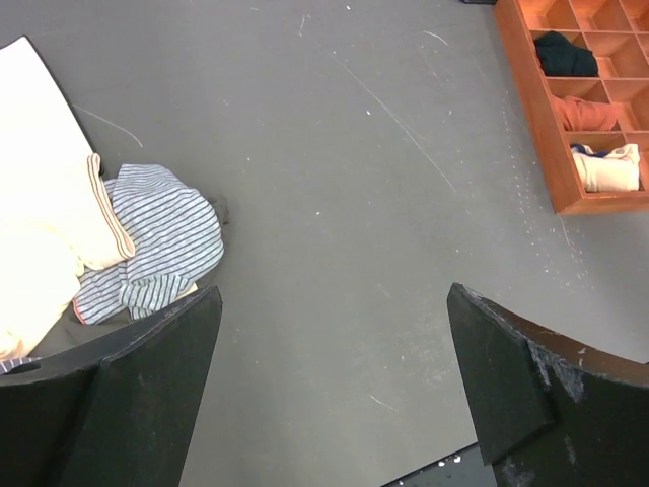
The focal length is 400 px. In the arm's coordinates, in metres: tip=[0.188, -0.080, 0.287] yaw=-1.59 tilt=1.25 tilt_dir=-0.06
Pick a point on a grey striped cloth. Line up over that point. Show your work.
Grey striped cloth: at (162, 237)
Spot straight below the gripper: (302, 362)
Gap right in the picture ≈ -0.140 m
Gap up in the picture ≈ 0.109 m
Picture right, in the arm's axes = (cos(yaw), sin(yaw)) = (cos(-1.59), sin(-1.59)) = (-0.019, -1.000)
Picture up, in the arm's axes = (-sin(yaw), cos(yaw)) = (1.000, -0.019)
Move = gap right × picture right + gap up × picture up = -0.140 × (-0.019, -1.000) + 0.109 × (1.000, -0.019) = (0.112, 0.138) m
New position = tip + move = (0.188, -0.080) + (0.112, 0.138) = (0.300, 0.058) m
Length of the move = √(0.112² + 0.138²) = 0.178 m
Lined up already (within 0.02 m)? 0.178 ≥ 0.02, so no
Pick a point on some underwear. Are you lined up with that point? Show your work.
Underwear: at (45, 237)
Spot straight below the gripper: (302, 362)
Gap right in the picture ≈ -0.257 m
Gap up in the picture ≈ 0.110 m
Picture right, in the arm's axes = (cos(yaw), sin(yaw)) = (cos(-1.59), sin(-1.59)) = (-0.019, -1.000)
Picture up, in the arm's axes = (-sin(yaw), cos(yaw)) = (1.000, -0.019)
Move = gap right × picture right + gap up × picture up = -0.257 × (-0.019, -1.000) + 0.110 × (1.000, -0.019) = (0.115, 0.255) m
New position = tip + move = (0.188, -0.080) + (0.115, 0.255) = (0.303, 0.175) m
Length of the move = √(0.115² + 0.255²) = 0.280 m
Lined up (within 0.02 m)? 0.280 ≥ 0.02, so no
